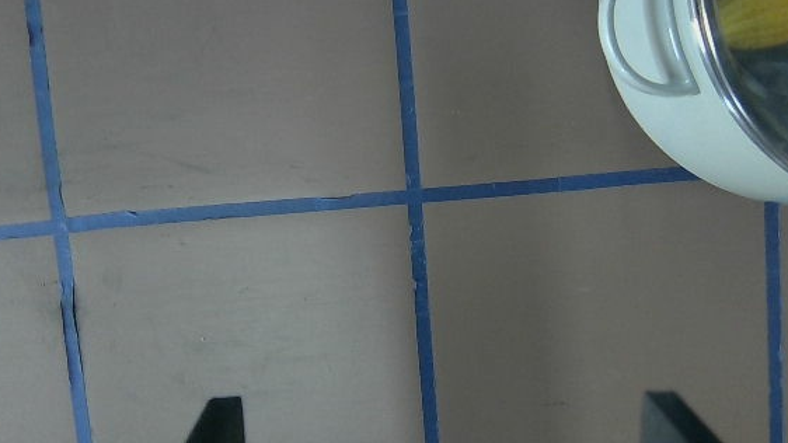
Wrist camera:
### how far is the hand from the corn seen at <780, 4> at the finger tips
0.303 metres in a straight line.

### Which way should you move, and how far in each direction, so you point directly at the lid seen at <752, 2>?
0.182 metres to the right and 0.130 metres up to line up with the lid seen at <752, 2>.

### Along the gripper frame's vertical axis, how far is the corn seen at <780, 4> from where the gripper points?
The up/down move of the end effector in its own frame that lines it up with the corn seen at <780, 4> is 0.128 metres up.

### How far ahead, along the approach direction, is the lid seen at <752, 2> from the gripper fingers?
The lid seen at <752, 2>: 0.198 metres.

